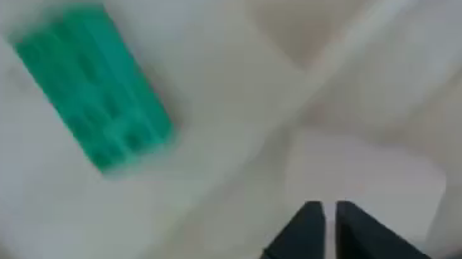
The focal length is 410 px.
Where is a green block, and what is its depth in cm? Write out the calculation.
Pixel: (93, 87)
Endpoints: (47, 8), (140, 159)
Size in the image = sqrt((140 - 47)**2 + (159 - 8)**2) = 177 px
True size ~ 7.7 cm
Depth = focal length * true size / size in the image = 410 * 7.7 / 177 = 17.8 cm
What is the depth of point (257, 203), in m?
0.202
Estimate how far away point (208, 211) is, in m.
0.204
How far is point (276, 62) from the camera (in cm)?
18.1
